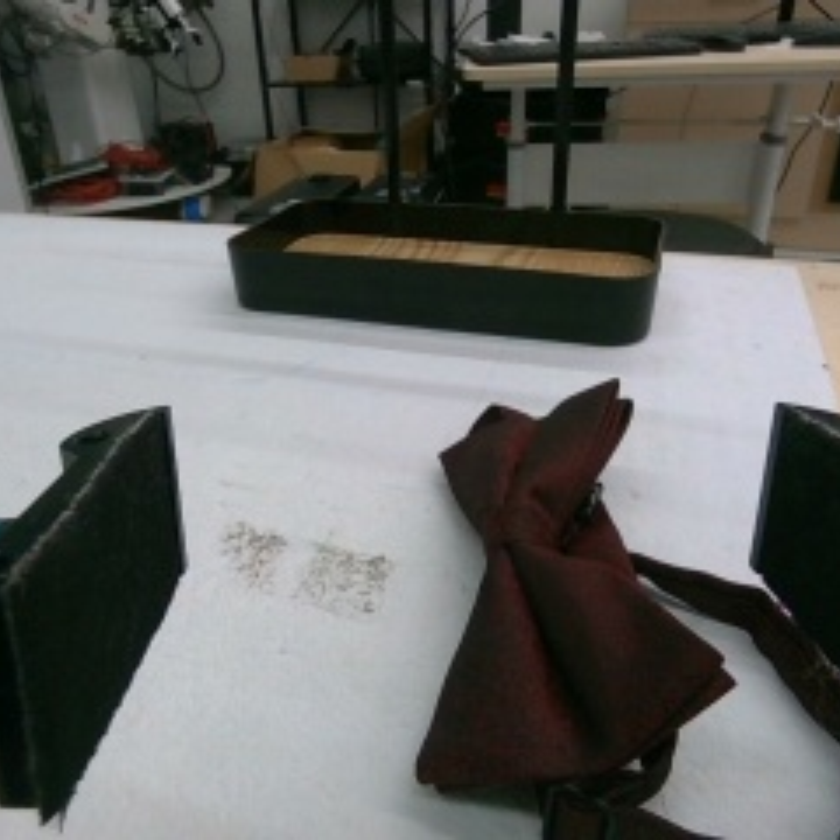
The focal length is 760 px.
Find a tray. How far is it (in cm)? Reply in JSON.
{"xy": [446, 267], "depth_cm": 32.0}
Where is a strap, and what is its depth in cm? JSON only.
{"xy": [593, 806], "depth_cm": 13.0}
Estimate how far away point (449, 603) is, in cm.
19.2
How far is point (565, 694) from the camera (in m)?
0.144
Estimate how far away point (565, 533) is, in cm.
19.2
